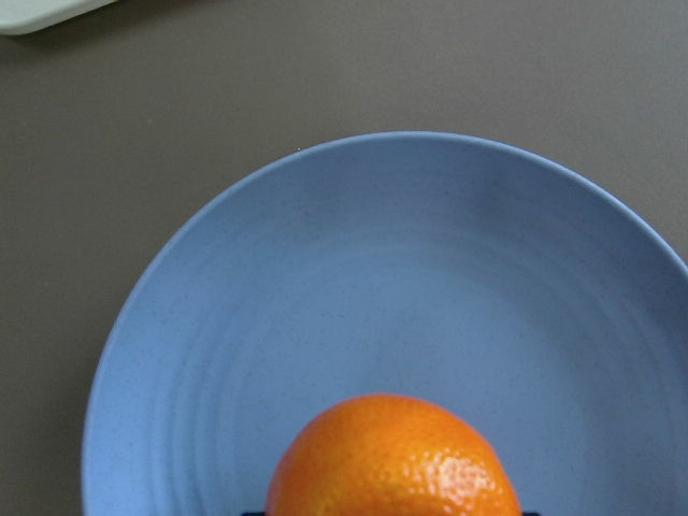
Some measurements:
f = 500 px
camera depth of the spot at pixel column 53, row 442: 8.2 inches
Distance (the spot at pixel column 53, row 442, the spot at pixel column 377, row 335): 5.7 inches
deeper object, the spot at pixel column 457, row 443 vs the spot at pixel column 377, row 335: The spot at pixel column 377, row 335
